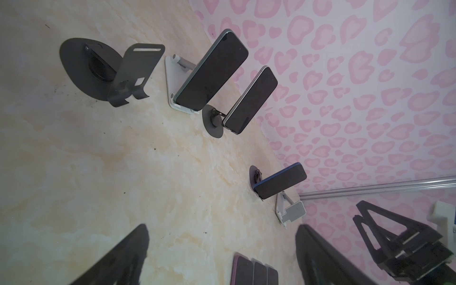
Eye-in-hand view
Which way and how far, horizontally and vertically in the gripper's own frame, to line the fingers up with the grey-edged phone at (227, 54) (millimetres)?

Right 12 millimetres / up 92 millimetres.

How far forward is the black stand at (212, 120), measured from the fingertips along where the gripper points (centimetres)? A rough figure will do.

Approximately 32 centimetres.

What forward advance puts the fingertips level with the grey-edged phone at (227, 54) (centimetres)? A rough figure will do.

Approximately 23 centimetres.

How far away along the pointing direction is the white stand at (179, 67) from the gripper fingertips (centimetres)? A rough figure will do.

Approximately 31 centimetres.

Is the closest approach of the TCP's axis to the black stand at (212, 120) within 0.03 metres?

No.

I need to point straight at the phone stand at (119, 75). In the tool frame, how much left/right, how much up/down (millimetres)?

Left 113 millimetres / up 70 millimetres.

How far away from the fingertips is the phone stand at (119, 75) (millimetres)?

Approximately 189 millimetres.

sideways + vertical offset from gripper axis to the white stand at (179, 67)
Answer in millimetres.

Left 86 millimetres / up 68 millimetres.

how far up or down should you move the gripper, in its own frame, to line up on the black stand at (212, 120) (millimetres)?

Down 45 millimetres.

